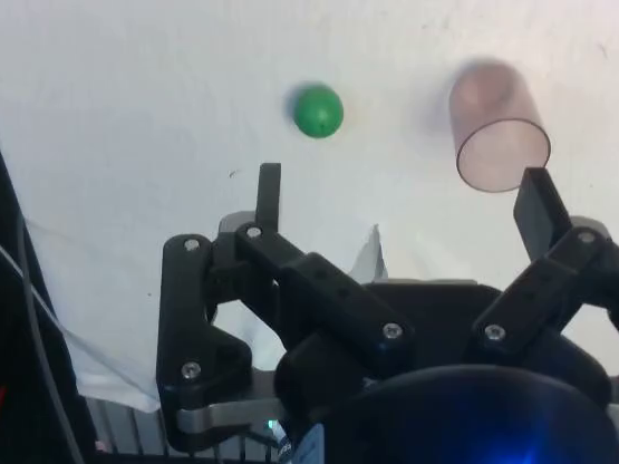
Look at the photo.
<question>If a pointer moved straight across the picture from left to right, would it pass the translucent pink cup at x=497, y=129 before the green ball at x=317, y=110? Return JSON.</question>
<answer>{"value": "no"}</answer>
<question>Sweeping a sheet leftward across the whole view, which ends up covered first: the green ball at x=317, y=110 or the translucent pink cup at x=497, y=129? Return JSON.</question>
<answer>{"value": "the translucent pink cup"}</answer>
